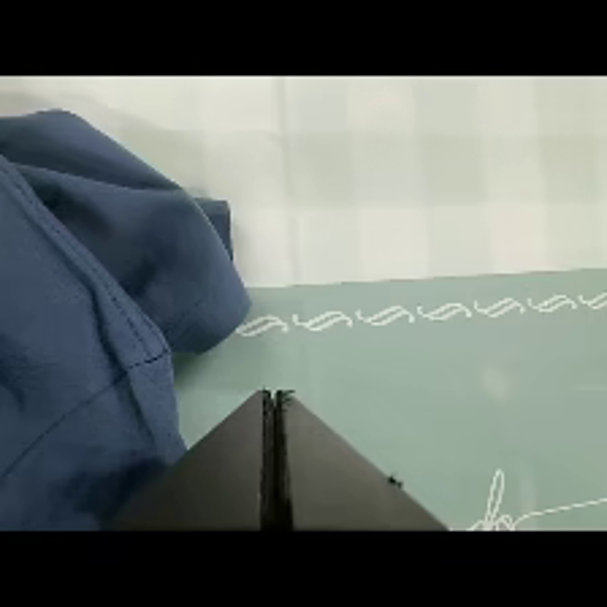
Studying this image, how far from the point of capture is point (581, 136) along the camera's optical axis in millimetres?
382

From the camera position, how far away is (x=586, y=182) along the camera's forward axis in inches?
15.00

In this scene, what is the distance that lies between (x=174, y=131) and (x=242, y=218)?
2.05 inches

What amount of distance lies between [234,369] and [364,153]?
0.132 meters

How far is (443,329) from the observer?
1.143 ft

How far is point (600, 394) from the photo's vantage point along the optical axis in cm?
37.5

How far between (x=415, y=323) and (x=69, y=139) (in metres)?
0.192

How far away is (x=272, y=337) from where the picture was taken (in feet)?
1.051

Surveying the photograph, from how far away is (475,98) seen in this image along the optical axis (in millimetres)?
362

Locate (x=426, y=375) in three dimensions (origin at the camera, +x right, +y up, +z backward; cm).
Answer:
(7.6, -3.2, -34.4)

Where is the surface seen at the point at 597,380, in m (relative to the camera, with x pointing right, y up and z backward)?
(0.181, -0.039, -0.375)

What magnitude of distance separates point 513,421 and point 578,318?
0.073 meters

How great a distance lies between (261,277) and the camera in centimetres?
32.1

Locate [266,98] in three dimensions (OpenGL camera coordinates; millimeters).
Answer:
(-8, 108, -325)

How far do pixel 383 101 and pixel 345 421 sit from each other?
169 millimetres

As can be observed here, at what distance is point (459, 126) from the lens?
1.175 feet

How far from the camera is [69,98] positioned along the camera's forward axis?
0.297 meters

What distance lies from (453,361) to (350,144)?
127mm
